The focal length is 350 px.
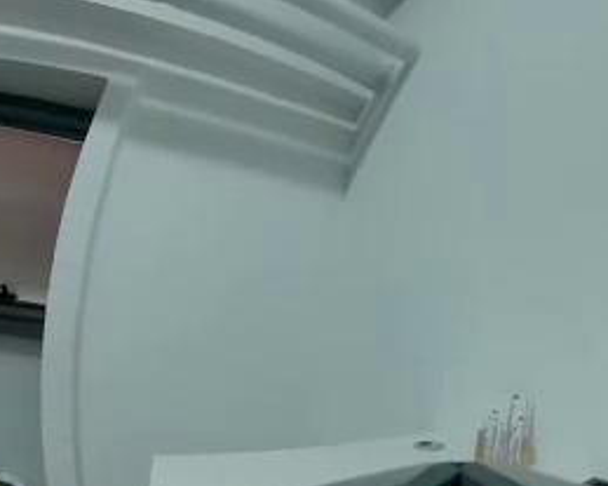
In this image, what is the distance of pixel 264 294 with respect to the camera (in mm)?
1346

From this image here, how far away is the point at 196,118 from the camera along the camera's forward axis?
1.367 m

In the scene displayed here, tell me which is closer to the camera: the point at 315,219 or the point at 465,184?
the point at 465,184

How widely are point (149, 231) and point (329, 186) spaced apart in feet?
2.262

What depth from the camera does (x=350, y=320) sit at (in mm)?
1211

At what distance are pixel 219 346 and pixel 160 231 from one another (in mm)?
433

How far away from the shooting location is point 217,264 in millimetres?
1315

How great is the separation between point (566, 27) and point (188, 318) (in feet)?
4.478

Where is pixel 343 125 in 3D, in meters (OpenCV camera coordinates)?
(0.152, -0.509, 1.547)

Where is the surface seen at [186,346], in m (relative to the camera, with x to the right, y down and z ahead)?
(-0.410, 0.335, 1.237)

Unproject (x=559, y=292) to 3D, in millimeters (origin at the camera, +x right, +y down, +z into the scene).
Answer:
(424, 76, 486)

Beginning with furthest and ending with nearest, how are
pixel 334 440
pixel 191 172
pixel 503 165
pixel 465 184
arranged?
pixel 191 172 → pixel 334 440 → pixel 465 184 → pixel 503 165

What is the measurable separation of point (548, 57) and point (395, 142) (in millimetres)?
608

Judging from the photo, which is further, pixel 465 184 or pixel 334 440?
pixel 334 440

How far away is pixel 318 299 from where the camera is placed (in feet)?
4.595

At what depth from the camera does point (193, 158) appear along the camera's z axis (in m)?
1.347

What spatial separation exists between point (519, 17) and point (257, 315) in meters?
1.247

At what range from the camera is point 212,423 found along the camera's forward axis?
1.207 m

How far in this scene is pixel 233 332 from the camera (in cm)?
129.1

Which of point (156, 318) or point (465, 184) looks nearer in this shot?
point (465, 184)

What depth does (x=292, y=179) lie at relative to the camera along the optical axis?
1.450 metres

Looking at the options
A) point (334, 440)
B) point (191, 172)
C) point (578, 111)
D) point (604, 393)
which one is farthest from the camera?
point (191, 172)

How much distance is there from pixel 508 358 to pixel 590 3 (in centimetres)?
79.6
